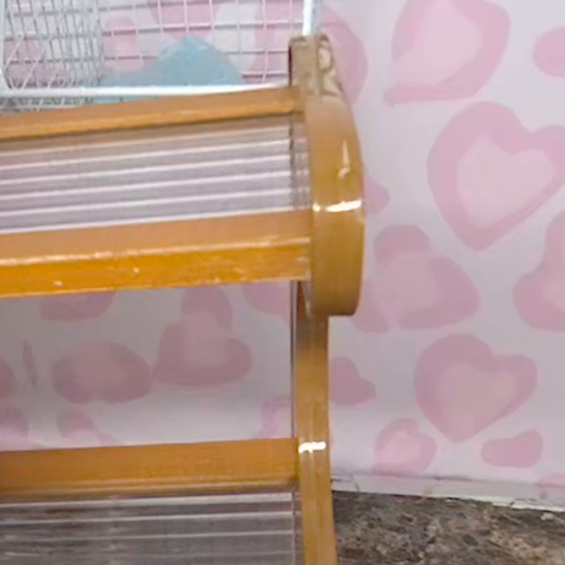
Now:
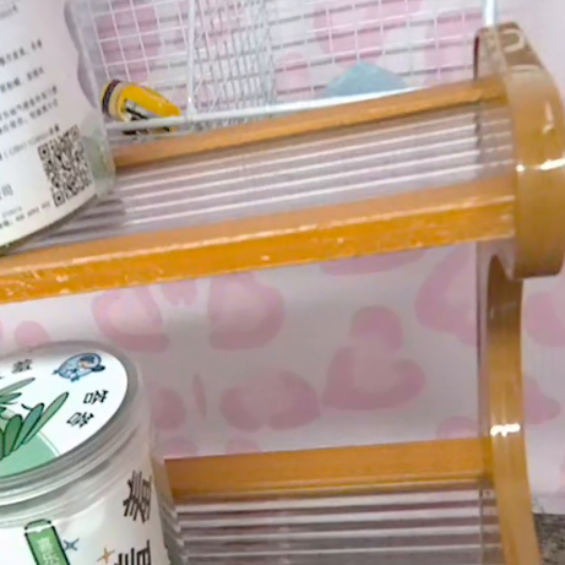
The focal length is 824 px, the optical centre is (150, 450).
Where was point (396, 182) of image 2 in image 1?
[200, 202]
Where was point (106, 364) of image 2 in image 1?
out of view
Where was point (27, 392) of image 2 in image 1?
out of view
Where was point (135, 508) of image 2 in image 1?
out of view
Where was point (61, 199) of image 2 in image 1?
out of view
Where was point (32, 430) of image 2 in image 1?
out of view
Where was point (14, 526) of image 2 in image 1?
out of view
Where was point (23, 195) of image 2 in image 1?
out of view
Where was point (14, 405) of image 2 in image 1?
out of view
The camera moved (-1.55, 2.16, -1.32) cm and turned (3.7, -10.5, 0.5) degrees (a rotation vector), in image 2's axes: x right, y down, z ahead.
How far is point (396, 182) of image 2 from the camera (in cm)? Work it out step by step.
Match in image 1: (200, 202)
Lens distortion: small, but non-square pixels can throw off triangulation
Depth ≈ 22.1 cm
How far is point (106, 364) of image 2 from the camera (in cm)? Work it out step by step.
Match in image 1: out of view, so can't triangulate
Depth ≈ 29.5 cm
